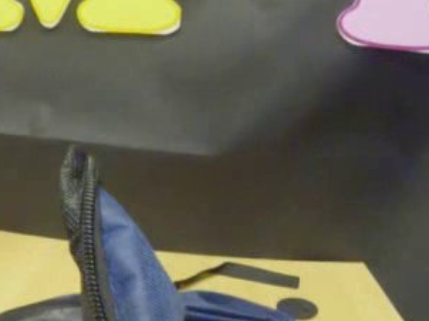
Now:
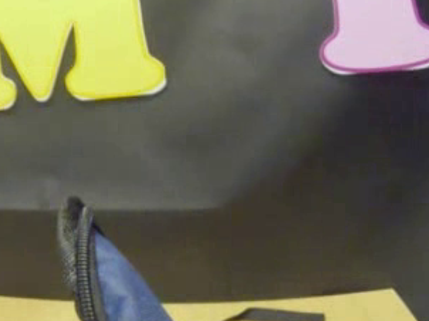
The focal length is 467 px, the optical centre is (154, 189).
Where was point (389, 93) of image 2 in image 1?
[395, 71]
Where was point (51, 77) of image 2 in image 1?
[63, 5]
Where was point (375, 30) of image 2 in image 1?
[393, 10]
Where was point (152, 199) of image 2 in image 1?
[145, 140]
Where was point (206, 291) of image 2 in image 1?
[185, 240]
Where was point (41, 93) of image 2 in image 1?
[49, 19]
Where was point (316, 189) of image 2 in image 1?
[307, 151]
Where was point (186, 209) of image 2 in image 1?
[178, 154]
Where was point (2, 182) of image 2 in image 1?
out of view
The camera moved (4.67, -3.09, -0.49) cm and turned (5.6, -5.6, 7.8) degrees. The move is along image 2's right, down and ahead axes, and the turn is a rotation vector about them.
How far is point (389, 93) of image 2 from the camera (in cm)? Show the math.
Match in image 1: (395, 71)
Lens distortion: too large to triangulate
Depth by eye: about 53.4 cm
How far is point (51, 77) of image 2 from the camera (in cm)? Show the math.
Match in image 1: (63, 5)
Lens distortion: too large to triangulate
Depth by eye: about 67.1 cm
